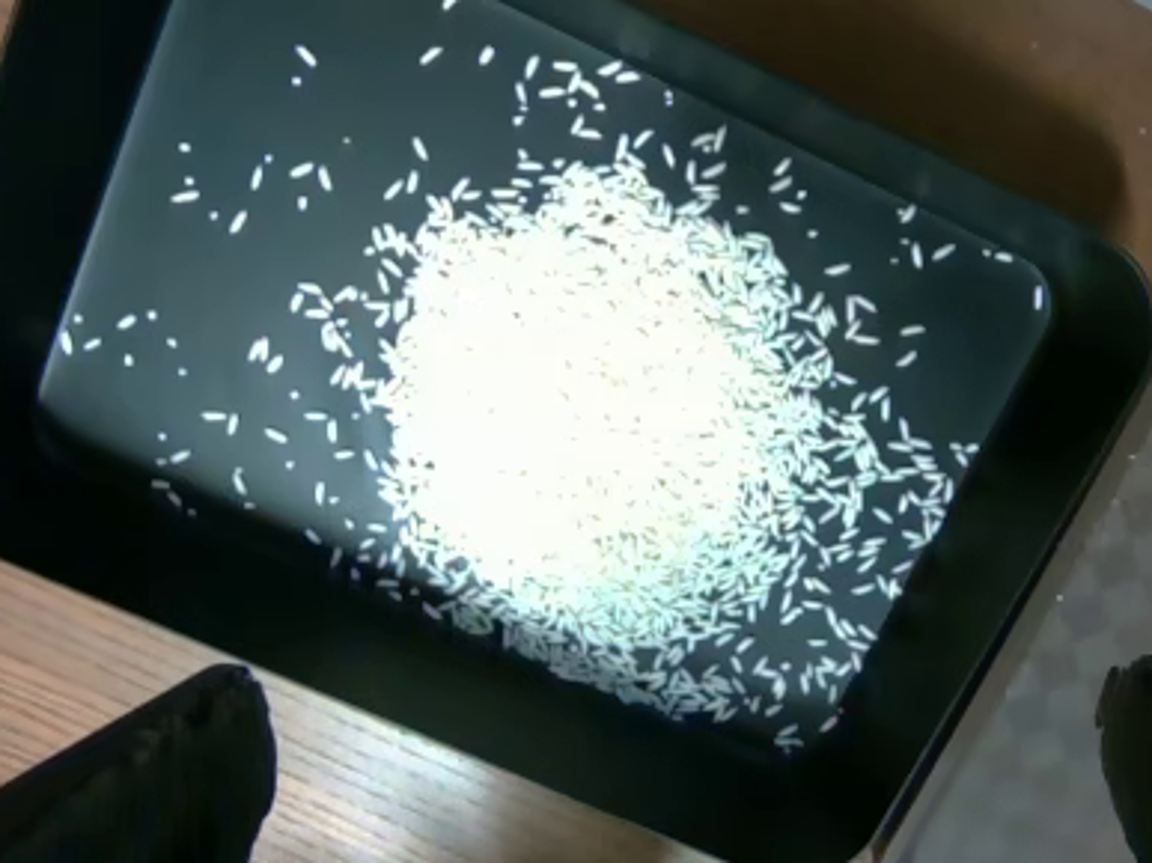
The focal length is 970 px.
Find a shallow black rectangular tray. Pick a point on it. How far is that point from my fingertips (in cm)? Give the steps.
Where the fingertips would meet: pixel (671, 713), depth ≈ 9.5 cm
Shallow black rectangular tray: pixel (781, 813), depth ≈ 27.8 cm
Forward = object depth - fingertip depth = 27.8 - 9.5 = 18.3 cm
Right of the fingertips ≈ 3.0 cm
Down from the fingertips ≈ 9.4 cm
Distance = √(forward² + right² + down²) = √(18.3² + 3.0² + 9.4²) = 20.8 cm
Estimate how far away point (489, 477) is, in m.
0.273
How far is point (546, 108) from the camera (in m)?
0.252
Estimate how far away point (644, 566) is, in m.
0.278
